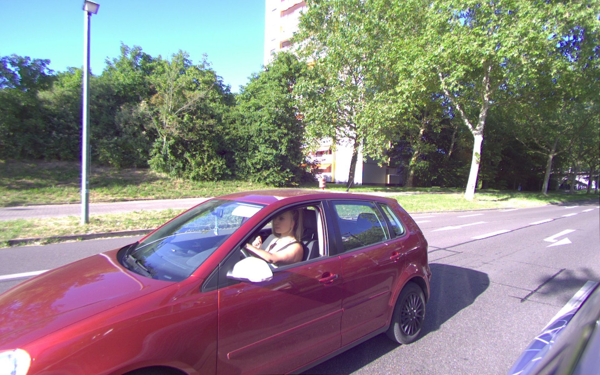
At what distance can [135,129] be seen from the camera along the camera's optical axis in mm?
19378

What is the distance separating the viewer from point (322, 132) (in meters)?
21.4

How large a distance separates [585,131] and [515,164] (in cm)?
1310

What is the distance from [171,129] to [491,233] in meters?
16.7

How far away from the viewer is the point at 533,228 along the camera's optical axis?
1119cm

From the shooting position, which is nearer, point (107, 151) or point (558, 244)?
point (558, 244)

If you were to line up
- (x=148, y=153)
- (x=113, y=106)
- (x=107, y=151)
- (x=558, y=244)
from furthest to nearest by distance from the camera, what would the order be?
(x=113, y=106)
(x=148, y=153)
(x=107, y=151)
(x=558, y=244)

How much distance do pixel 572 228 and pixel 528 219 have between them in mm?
2810

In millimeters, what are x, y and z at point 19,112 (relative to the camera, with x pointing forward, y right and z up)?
(17186, -15304, 3811)

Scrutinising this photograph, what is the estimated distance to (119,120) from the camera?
19363 mm

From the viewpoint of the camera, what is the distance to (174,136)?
1927cm

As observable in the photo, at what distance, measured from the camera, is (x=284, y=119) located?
23459 millimetres

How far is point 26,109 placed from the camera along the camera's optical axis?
17.4 meters

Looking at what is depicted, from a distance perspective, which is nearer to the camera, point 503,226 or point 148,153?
point 503,226

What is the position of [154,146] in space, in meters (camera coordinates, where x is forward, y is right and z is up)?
(19.09, -8.72, 2.25)

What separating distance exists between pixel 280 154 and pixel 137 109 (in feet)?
32.3

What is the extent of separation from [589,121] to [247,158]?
35220 millimetres

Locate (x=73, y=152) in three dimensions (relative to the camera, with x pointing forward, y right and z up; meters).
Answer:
(18.18, -13.04, 1.75)

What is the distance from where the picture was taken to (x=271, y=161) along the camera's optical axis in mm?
22299

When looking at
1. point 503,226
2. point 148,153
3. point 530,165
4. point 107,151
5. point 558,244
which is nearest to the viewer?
point 558,244

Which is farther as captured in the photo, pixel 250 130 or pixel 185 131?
pixel 250 130

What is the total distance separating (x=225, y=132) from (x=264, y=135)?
2.73 metres

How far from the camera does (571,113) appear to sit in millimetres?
33071
